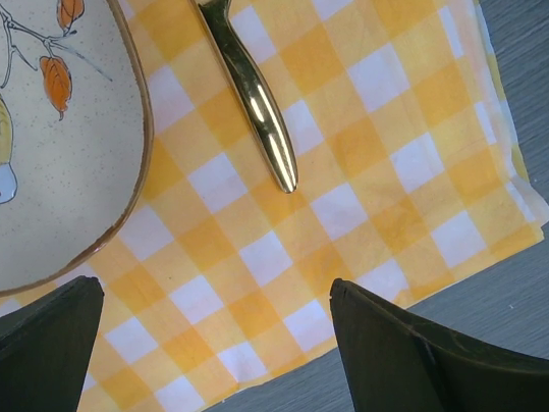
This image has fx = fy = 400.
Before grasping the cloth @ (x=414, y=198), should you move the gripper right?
Yes
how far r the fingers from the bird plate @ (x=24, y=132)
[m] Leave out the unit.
0.130
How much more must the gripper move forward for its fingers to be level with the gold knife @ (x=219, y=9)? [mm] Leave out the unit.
126
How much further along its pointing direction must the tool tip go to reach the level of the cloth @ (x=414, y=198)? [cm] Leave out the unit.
7.9
